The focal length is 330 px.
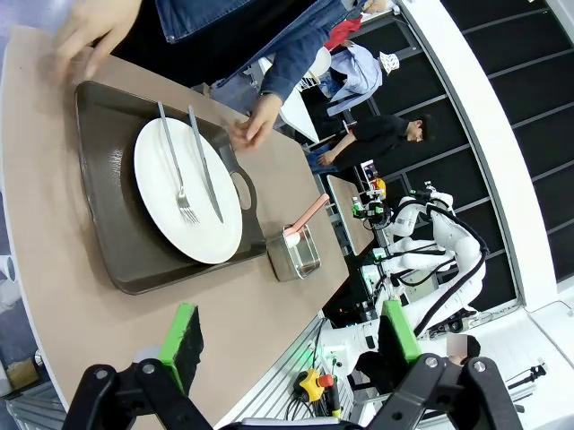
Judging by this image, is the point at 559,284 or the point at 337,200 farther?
the point at 559,284

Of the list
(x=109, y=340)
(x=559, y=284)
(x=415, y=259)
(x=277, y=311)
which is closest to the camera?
(x=109, y=340)

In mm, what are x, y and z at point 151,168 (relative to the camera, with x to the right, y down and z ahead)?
(-196, -74, 441)

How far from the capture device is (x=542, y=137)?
364.2 cm

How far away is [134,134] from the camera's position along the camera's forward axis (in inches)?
17.63

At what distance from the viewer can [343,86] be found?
115.14 inches

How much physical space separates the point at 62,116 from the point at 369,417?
4.778ft

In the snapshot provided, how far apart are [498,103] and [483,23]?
134.7cm

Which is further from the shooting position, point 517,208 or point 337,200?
point 517,208

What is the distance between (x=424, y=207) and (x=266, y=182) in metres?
0.787

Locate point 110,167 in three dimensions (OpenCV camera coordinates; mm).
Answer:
(-232, -70, 385)

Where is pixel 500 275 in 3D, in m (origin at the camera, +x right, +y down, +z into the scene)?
(3.372, 0.871, 4.309)

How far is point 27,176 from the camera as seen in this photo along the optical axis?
0.264m

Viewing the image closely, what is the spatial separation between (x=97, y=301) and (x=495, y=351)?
4.249 meters

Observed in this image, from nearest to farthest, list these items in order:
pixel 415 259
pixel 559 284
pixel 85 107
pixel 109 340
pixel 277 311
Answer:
pixel 109 340, pixel 85 107, pixel 277 311, pixel 415 259, pixel 559 284

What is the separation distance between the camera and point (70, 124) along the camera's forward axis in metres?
0.336

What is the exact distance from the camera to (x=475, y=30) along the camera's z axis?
3835mm

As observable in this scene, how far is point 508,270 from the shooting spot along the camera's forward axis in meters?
4.248

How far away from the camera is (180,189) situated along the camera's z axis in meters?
0.492

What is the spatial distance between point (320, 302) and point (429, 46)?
4922 millimetres

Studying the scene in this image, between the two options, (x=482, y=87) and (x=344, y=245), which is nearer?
(x=344, y=245)

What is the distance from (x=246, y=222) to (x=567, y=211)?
16.903ft

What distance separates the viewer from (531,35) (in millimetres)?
3442
